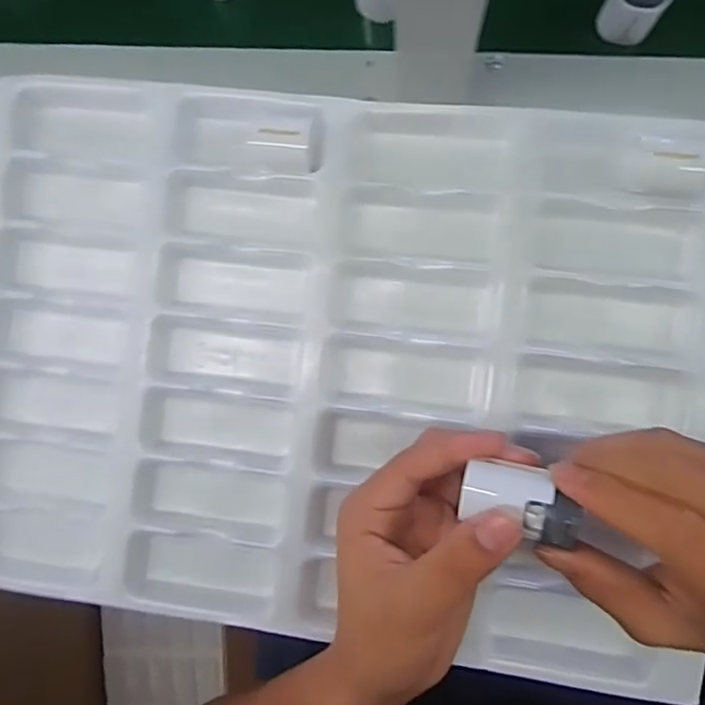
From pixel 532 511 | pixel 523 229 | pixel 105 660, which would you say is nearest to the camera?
pixel 532 511

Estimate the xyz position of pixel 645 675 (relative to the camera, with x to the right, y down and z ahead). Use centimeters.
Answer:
(16.0, 17.7, 33.2)

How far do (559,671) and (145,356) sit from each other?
0.30m

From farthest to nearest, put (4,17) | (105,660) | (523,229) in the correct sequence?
(105,660) → (4,17) → (523,229)

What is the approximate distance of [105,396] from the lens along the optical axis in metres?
0.36

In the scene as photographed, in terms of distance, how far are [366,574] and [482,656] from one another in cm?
11.6

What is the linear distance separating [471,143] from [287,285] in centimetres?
13.8

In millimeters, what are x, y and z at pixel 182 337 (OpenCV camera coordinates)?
(-106, -9, 373)

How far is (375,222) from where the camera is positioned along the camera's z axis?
36.2 cm

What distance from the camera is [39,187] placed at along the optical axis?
1.214ft

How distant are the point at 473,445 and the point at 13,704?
34.35 inches

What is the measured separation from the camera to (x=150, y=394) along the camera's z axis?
36.3cm

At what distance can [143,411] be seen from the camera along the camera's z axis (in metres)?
0.36

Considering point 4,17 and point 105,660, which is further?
point 105,660

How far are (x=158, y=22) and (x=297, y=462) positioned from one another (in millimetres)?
326

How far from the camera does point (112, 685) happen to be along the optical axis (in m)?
1.05

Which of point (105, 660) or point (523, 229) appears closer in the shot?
point (523, 229)

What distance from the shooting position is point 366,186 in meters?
0.36

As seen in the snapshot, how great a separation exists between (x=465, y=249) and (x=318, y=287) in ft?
0.29

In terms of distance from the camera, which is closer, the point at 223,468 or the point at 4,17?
the point at 223,468

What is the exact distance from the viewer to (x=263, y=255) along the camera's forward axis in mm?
352

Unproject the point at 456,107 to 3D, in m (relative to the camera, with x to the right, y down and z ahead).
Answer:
(0.061, -0.143, 0.359)

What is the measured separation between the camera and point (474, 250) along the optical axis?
358 millimetres
